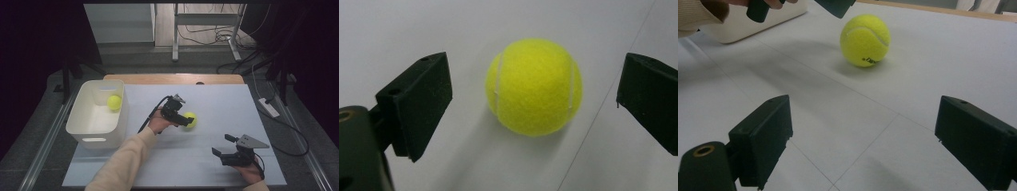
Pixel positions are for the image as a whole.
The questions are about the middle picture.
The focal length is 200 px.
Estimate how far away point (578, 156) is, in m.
0.157
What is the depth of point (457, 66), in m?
0.175
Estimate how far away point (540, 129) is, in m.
0.119
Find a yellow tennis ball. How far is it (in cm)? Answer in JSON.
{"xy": [533, 88], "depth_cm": 10.9}
